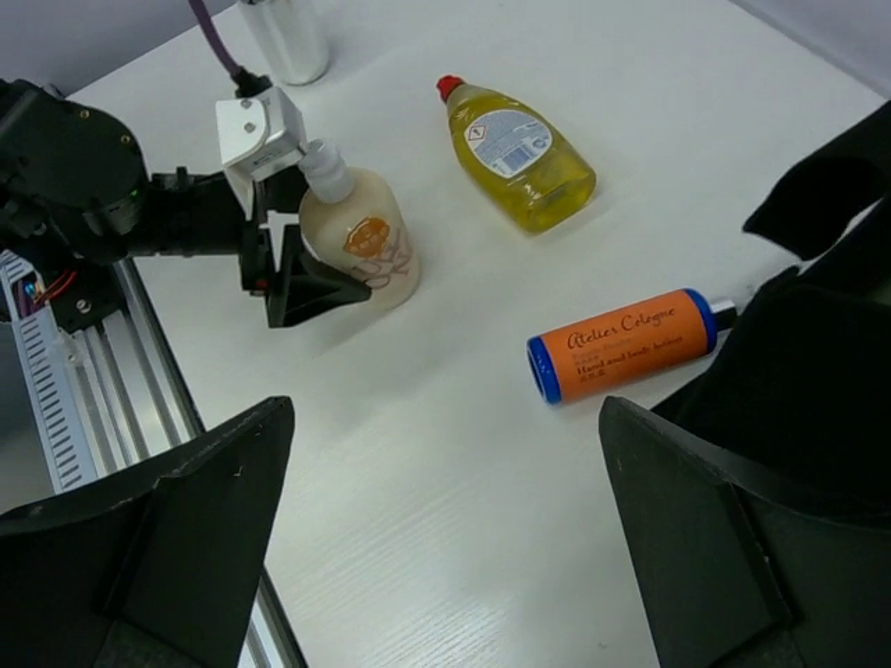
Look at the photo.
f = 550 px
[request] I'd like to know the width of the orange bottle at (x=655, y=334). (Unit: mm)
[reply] roughly 53 millimeters
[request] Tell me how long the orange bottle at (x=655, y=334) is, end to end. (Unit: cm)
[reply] 16.1 centimeters.
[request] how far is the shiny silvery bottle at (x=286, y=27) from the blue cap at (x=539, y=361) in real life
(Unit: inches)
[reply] The distance is about 18.2 inches.
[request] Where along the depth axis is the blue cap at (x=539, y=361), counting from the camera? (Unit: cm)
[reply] Approximately 41.0 centimeters.
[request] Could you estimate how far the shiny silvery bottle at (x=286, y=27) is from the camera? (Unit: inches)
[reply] Depth: 22.9 inches.
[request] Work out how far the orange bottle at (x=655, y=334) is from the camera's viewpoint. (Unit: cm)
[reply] Estimated at 40.1 centimeters.
